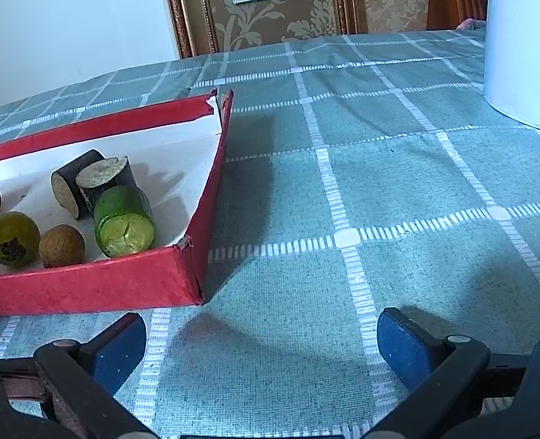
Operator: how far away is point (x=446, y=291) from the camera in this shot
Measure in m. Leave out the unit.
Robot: 0.171
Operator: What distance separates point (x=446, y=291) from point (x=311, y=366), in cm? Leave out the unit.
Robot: 6.8
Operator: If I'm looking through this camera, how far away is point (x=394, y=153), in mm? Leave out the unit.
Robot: 275
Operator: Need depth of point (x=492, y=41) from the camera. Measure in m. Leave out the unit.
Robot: 0.301
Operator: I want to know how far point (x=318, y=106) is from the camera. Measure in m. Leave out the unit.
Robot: 0.363
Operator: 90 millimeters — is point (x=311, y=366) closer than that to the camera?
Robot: no
